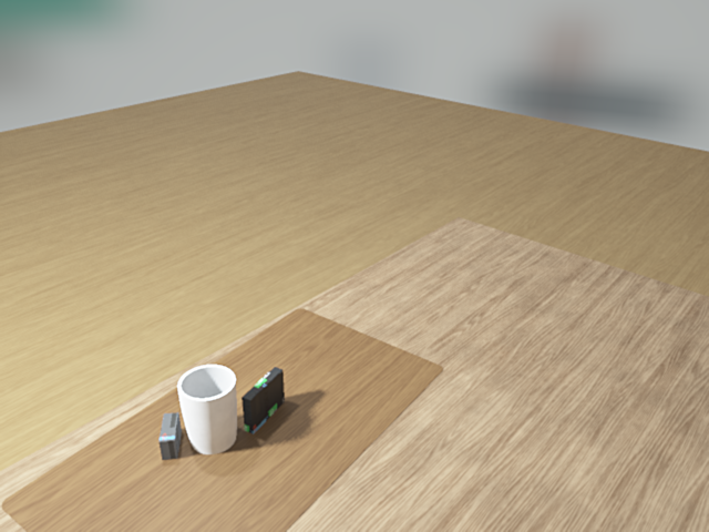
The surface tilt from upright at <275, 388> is 0 deg.
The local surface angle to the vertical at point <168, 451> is 0 deg.
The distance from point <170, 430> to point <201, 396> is 65 mm.
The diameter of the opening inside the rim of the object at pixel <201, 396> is 71 mm.
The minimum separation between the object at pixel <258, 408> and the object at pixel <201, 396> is 7 mm.
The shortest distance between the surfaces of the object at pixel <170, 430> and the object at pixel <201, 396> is 12 mm.
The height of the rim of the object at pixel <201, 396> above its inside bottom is 102 mm.
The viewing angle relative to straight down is 62 deg.
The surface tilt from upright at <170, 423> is 89 deg.
